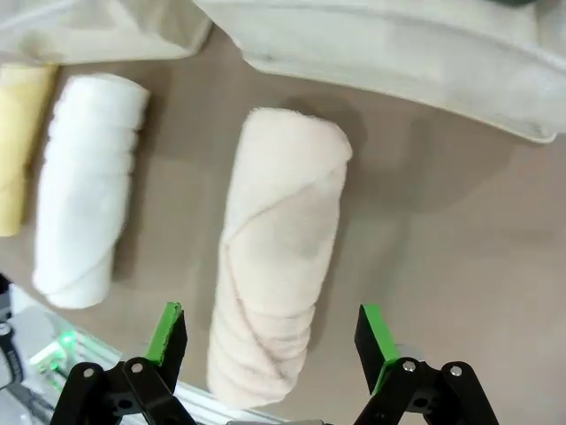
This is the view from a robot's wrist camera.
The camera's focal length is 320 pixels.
1. How far away from the viewer does the pink towel sit?
~20 centimeters
2. Does the pink towel measure wider than 5 centimeters across? Yes or no?
yes
